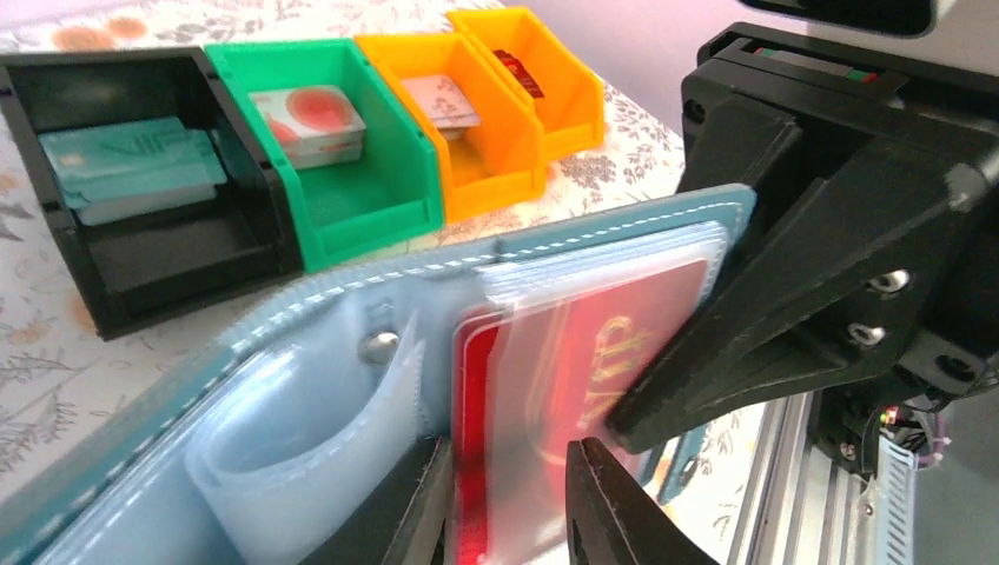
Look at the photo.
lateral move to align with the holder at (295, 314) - Left 31 mm.
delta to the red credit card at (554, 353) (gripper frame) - Right 7 mm; up 22 mm; forward 5 mm.
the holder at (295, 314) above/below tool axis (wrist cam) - Up 37 mm.
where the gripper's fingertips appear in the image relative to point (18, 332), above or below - Below.
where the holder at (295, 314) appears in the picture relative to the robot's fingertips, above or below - Above.
